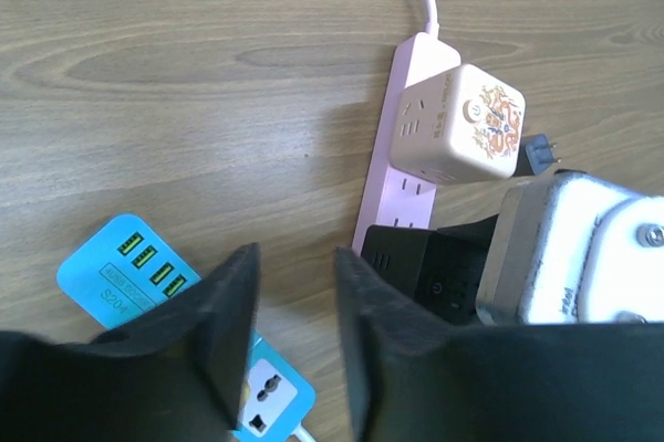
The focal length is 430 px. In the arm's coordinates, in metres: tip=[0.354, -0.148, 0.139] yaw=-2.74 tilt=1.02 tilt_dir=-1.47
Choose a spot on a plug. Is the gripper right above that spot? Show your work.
Plug: at (535, 160)
Where the gripper would land: (213, 245)
Offset right in the picture ≈ 0.247 m
Offset up in the picture ≈ 0.063 m
Picture right, in the arm's axes = (cos(yaw), sin(yaw)) = (cos(-2.74), sin(-2.74)) = (-0.920, -0.391)
Picture up, in the arm's axes = (-sin(yaw), cos(yaw)) = (0.391, -0.920)
Move = offset right × picture right + offset up × picture up = 0.247 × (-0.920, -0.391) + 0.063 × (0.391, -0.920) = (-0.203, -0.155) m
New position = tip + move = (0.354, -0.148) + (-0.203, -0.155) = (0.151, -0.303) m
Distance to move = √((-0.203)² + (-0.155)²) = 0.255 m
Lined up (within 0.02 m)? 0.255 ≥ 0.02, so no
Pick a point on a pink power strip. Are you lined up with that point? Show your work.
Pink power strip: at (396, 199)
Where the gripper would land: (213, 245)
Offset right in the picture ≈ 0.116 m
Offset up in the picture ≈ 0.029 m
Picture right, in the arm's axes = (cos(yaw), sin(yaw)) = (cos(-2.74), sin(-2.74)) = (-0.920, -0.391)
Picture up, in the arm's axes = (-sin(yaw), cos(yaw)) = (0.391, -0.920)
Move = offset right × picture right + offset up × picture up = 0.116 × (-0.920, -0.391) + 0.029 × (0.391, -0.920) = (-0.095, -0.072) m
New position = tip + move = (0.354, -0.148) + (-0.095, -0.072) = (0.259, -0.220) m
Distance to move = √((-0.095)² + (-0.072)²) = 0.119 m
Lined up (within 0.02 m)? 0.119 ≥ 0.02, so no
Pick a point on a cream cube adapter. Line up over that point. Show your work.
Cream cube adapter: at (460, 117)
Where the gripper would land: (213, 245)
Offset right in the picture ≈ 0.115 m
Offset up in the picture ≈ 0.069 m
Picture right, in the arm's axes = (cos(yaw), sin(yaw)) = (cos(-2.74), sin(-2.74)) = (-0.920, -0.391)
Picture up, in the arm's axes = (-sin(yaw), cos(yaw)) = (0.391, -0.920)
Move = offset right × picture right + offset up × picture up = 0.115 × (-0.920, -0.391) + 0.069 × (0.391, -0.920) = (-0.079, -0.108) m
New position = tip + move = (0.354, -0.148) + (-0.079, -0.108) = (0.275, -0.256) m
Distance to move = √((-0.079)² + (-0.108)²) = 0.134 m
Lined up before moving (within 0.02 m)? 0.134 ≥ 0.02, so no
